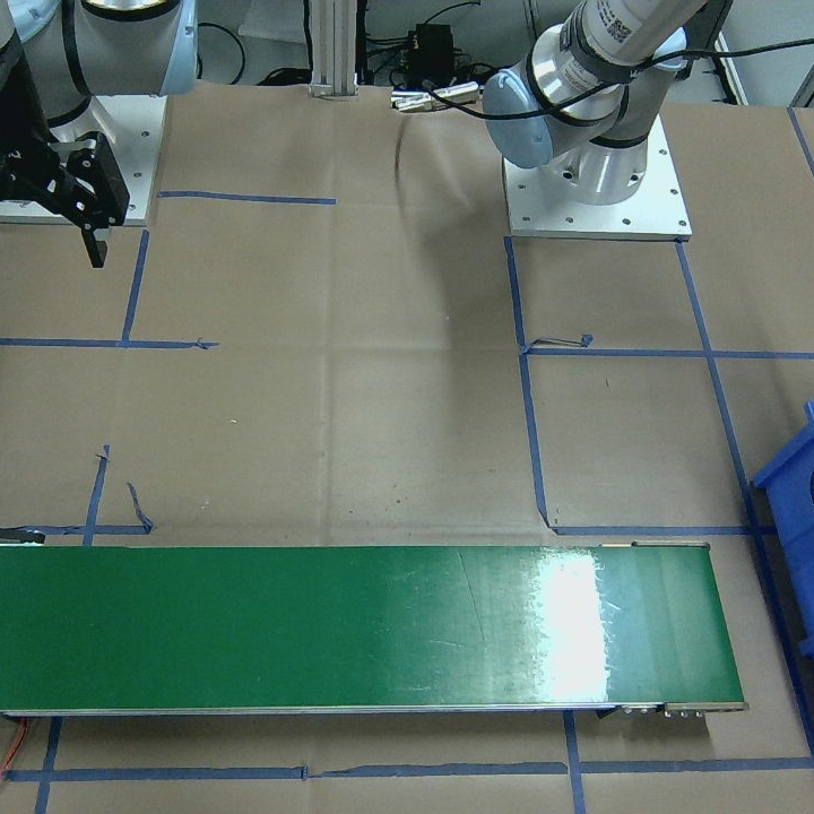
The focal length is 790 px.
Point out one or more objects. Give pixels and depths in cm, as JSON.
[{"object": "aluminium frame post", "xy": [332, 23], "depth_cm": 108.9}, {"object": "red black wire pair", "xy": [24, 726], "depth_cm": 73.6}]
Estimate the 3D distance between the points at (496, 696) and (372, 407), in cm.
36.3
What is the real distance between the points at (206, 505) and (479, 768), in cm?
38.8
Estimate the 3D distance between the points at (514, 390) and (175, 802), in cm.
56.7
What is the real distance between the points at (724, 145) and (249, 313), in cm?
76.7
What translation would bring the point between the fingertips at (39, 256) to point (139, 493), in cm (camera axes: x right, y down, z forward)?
-1.2, 20.6, 27.6
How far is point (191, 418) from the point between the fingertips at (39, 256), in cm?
34.6
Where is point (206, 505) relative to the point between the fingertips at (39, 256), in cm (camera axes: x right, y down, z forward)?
6.3, 22.0, 27.2
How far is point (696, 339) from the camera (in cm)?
100.4
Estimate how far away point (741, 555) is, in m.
0.865
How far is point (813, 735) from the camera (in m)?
0.772
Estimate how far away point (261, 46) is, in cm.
228.7
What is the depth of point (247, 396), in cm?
93.5
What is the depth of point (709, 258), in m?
1.083
